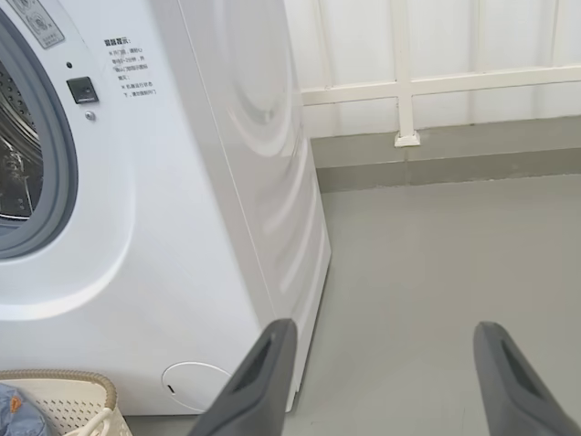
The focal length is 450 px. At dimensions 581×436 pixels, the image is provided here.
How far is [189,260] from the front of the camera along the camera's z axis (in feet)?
1.599

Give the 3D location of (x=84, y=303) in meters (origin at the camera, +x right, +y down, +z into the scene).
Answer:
(-0.229, 0.098, 0.550)

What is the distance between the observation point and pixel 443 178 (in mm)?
1143

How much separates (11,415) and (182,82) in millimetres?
494

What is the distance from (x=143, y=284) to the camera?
1.698 feet

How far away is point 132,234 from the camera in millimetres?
486

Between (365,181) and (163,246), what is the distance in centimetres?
78.1

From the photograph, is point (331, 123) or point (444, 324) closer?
point (444, 324)

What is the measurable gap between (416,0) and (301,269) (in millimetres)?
791

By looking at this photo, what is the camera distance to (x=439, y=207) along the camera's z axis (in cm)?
104.1

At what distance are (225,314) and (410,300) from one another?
378mm

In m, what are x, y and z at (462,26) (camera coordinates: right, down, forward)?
(0.430, -0.480, 1.119)

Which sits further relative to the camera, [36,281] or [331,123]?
[331,123]

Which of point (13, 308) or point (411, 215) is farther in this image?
point (411, 215)

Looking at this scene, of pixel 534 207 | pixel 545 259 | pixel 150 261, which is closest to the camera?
pixel 150 261

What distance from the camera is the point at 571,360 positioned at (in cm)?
57.0

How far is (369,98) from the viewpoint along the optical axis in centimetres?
118.8

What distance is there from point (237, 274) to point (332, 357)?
28.2 centimetres

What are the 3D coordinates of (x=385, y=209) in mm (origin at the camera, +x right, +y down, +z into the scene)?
(232, -21, 1086)

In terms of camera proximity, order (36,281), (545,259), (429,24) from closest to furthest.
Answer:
1. (36,281)
2. (545,259)
3. (429,24)

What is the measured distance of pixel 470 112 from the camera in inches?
49.89

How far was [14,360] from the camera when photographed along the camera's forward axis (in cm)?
63.2

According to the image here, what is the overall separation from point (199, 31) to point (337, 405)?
0.479 meters
